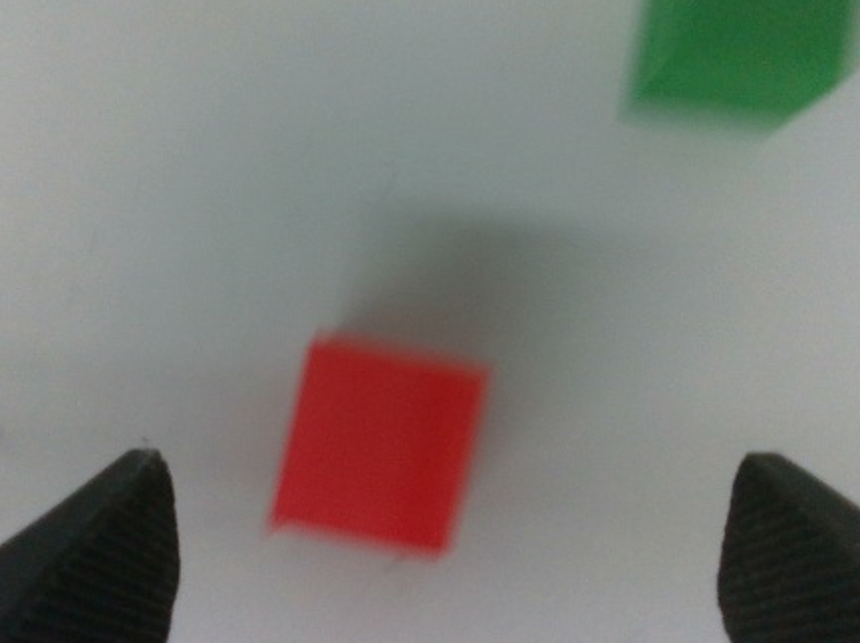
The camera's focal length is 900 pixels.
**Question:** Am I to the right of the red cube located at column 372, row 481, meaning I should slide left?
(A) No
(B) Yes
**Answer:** B

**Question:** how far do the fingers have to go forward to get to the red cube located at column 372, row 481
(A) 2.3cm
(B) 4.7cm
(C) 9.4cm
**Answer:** C

